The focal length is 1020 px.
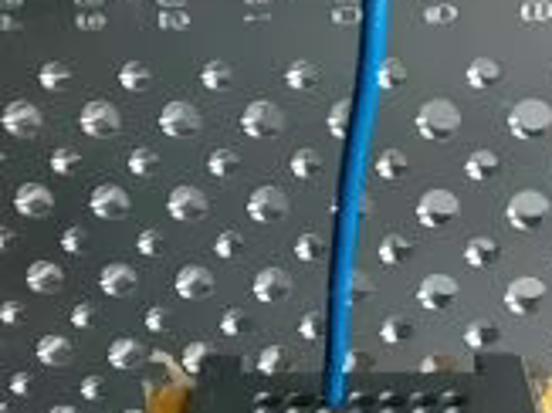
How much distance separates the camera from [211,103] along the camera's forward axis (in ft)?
0.777

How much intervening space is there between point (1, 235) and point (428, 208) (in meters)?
0.108

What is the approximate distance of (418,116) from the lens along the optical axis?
0.733ft

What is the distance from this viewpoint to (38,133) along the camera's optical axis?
251 mm

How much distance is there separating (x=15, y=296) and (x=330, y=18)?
0.359ft

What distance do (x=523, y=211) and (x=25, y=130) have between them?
0.120 metres

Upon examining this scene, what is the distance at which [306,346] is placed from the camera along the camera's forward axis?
246mm

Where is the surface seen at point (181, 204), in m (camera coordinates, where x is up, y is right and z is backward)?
(0.000, -0.022, -0.245)

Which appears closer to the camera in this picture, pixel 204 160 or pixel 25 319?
pixel 204 160

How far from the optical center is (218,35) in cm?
23.2

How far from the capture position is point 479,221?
0.226 m

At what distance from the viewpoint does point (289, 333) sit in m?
0.247

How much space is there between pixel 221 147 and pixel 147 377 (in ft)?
0.214

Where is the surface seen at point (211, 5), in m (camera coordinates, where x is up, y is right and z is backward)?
(0.044, -0.014, -0.231)

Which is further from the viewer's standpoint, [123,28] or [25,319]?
[25,319]

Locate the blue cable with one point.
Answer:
(360, 147)

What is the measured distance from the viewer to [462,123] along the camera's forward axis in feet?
0.727

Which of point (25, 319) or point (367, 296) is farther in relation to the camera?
point (25, 319)
